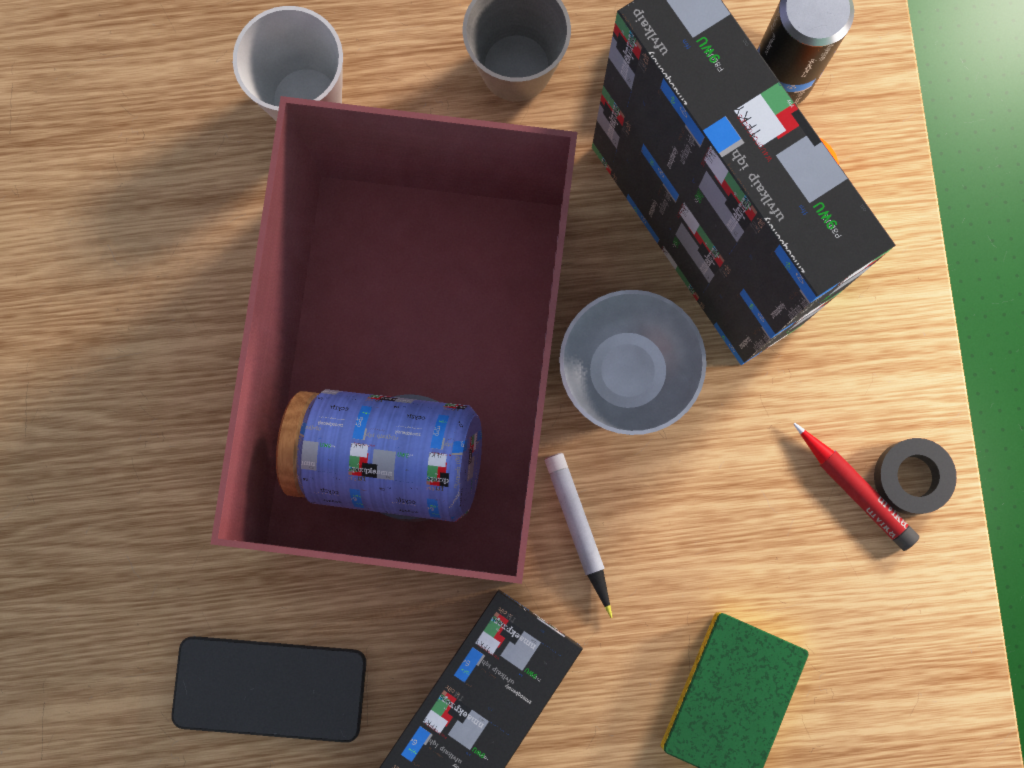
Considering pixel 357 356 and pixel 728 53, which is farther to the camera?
pixel 357 356

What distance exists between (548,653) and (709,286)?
292mm

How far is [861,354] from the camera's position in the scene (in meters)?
1.032

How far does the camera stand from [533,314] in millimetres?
1033

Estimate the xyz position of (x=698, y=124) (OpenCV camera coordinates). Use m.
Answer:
(0.111, -0.154, 0.787)

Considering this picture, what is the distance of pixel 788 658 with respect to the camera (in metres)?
0.973

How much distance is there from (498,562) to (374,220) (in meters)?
0.285

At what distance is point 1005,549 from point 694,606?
813 millimetres

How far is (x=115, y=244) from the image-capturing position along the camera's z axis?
104.4 cm

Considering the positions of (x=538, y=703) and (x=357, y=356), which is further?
(x=357, y=356)

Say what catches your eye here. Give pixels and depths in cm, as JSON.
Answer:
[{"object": "marker", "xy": [578, 525], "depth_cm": 99.8}, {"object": "bowl", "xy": [632, 362], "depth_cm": 102.7}]

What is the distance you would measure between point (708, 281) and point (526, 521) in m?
0.247

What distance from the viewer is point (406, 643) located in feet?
3.283

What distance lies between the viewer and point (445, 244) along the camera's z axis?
104.1 centimetres

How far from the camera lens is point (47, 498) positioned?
1.016 m

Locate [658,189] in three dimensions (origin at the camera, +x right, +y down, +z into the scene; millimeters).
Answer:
(105, -139, 948)

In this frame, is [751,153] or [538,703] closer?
[751,153]

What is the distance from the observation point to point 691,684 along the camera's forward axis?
0.971 meters
